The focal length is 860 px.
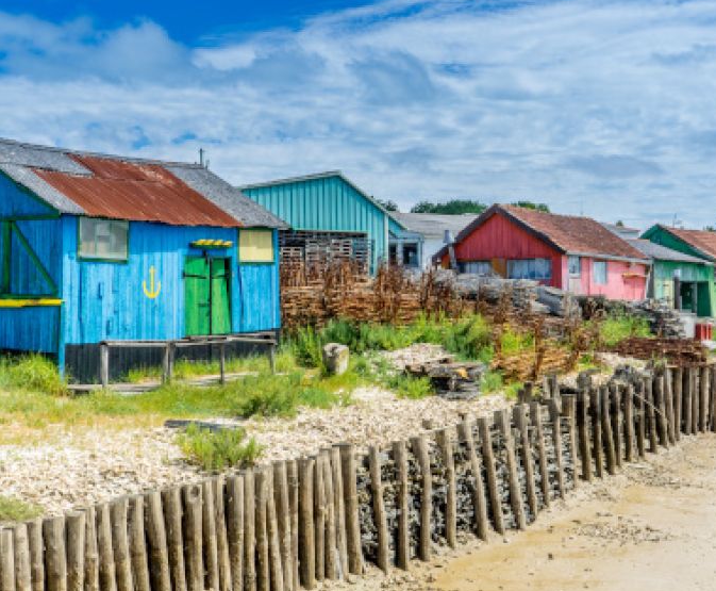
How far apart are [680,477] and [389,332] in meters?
8.84

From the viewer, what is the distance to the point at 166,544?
277 inches

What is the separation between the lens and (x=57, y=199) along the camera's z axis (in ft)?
55.6

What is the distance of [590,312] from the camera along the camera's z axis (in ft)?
94.9

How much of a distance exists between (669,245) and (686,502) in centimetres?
3663

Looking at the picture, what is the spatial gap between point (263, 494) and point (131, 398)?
7852 mm

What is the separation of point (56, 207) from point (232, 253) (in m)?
4.86

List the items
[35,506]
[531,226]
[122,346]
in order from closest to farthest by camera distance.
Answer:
1. [35,506]
2. [122,346]
3. [531,226]

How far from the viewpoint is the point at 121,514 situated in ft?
21.9

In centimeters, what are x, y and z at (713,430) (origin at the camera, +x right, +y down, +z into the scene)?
(694, 264, 1681)

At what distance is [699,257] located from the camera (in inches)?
1760

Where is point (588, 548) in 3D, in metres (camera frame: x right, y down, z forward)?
(2.70, 2.96, 10.09)

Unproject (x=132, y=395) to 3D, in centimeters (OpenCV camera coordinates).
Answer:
(-403, 179, 1537)

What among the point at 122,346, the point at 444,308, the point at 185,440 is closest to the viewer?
the point at 185,440

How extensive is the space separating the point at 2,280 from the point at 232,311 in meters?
5.11

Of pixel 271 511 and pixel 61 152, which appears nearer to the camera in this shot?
pixel 271 511

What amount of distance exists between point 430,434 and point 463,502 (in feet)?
3.36

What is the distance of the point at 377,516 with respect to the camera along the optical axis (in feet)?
29.3

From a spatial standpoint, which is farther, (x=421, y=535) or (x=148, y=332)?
(x=148, y=332)

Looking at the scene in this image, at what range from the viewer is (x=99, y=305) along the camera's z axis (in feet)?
56.8

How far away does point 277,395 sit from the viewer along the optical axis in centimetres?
1403

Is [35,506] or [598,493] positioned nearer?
[35,506]

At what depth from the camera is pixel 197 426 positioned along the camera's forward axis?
12157 millimetres
